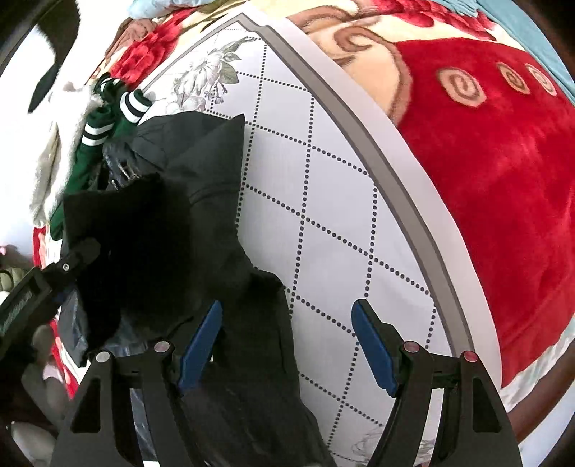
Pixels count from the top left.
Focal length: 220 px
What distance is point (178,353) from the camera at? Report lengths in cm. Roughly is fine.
7cm.
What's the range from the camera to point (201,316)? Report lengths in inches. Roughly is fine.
4in.
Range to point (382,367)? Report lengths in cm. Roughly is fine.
7cm.
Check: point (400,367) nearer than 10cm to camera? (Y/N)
Y.
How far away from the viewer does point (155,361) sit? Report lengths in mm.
60mm.
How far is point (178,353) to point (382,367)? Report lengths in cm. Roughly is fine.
8cm.
